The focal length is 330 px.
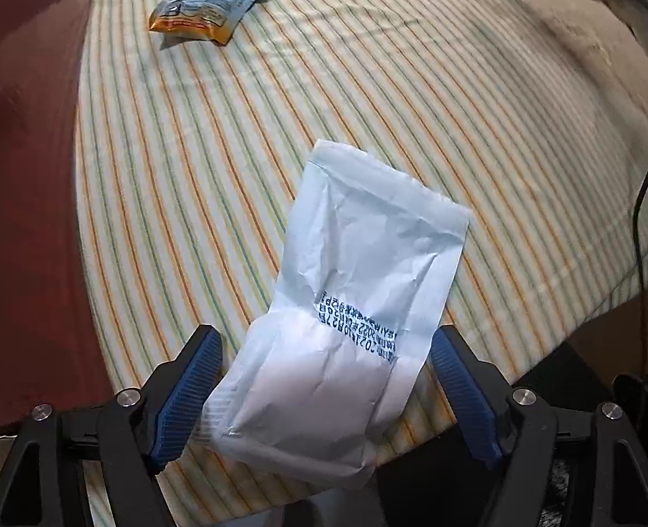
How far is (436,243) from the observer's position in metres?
0.130

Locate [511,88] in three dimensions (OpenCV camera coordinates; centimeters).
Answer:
(11.4, -10.3, 15.9)

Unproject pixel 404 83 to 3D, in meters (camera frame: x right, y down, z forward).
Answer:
(0.042, -0.093, 0.152)

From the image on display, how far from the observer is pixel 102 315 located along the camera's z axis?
119 millimetres

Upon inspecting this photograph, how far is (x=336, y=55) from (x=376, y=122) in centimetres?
4.9

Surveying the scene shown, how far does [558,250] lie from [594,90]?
161 millimetres

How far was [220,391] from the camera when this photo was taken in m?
0.102

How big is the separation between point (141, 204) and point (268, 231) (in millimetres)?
60

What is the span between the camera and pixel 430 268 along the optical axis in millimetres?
128

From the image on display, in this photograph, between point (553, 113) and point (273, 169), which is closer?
point (273, 169)

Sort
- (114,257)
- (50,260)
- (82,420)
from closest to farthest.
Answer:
(82,420)
(50,260)
(114,257)

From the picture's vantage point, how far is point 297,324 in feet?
0.357

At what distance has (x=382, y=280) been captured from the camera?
0.124 m

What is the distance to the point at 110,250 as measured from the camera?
12.5cm

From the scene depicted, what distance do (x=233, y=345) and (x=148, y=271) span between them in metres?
0.047

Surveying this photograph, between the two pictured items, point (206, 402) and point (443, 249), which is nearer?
point (206, 402)

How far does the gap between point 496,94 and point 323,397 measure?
18.0 centimetres

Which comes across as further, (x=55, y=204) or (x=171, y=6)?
(x=171, y=6)

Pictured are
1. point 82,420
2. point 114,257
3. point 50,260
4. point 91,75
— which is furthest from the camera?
point 91,75

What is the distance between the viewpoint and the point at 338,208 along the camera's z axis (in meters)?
0.126

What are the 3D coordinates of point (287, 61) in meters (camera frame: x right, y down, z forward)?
(-0.019, -0.104, 0.151)

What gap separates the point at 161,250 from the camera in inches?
4.99

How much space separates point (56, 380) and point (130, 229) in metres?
0.072
